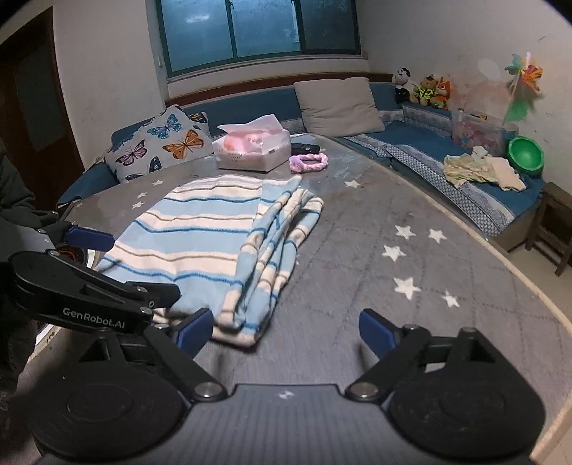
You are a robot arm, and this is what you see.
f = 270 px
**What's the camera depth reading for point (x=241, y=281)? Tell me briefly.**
0.186 metres.

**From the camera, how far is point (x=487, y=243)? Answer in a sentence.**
Point (x=487, y=243) sits about 0.232 metres away.

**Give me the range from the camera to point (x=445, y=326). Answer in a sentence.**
That's 0.169 metres.

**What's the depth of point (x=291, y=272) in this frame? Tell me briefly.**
Depth: 0.237 metres.

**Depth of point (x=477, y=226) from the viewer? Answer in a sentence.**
Its depth is about 0.919 metres.

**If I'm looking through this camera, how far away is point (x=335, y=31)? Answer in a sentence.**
It's 2.114 metres away.

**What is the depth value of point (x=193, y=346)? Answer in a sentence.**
I'd say 0.104 metres.

